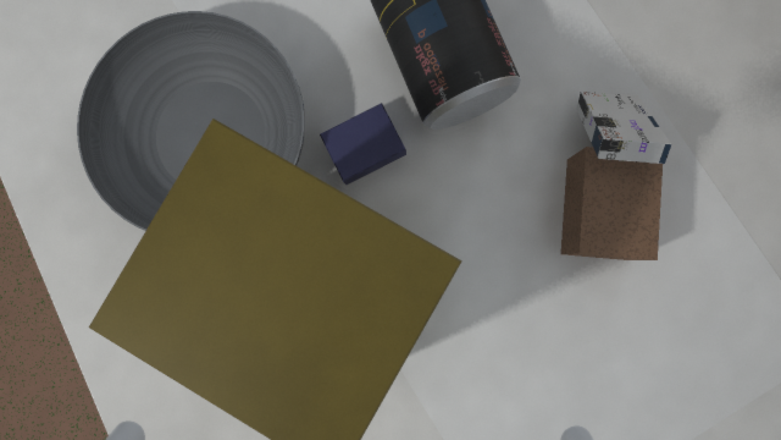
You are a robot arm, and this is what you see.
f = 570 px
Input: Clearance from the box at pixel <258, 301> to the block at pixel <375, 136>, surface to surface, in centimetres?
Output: About 1.5 centimetres
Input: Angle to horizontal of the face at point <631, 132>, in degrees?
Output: About 51°
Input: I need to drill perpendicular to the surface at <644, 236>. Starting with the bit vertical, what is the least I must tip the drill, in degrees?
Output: About 0°
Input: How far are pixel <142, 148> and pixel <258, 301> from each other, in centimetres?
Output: About 27.7 centimetres
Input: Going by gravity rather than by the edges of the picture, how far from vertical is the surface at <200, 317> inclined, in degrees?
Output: About 90°
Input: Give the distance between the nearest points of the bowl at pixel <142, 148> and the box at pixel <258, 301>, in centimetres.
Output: About 0.7 centimetres
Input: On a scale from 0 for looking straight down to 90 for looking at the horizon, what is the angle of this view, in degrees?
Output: About 5°
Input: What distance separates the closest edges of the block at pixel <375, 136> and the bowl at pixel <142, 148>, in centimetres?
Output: About 1.3 centimetres
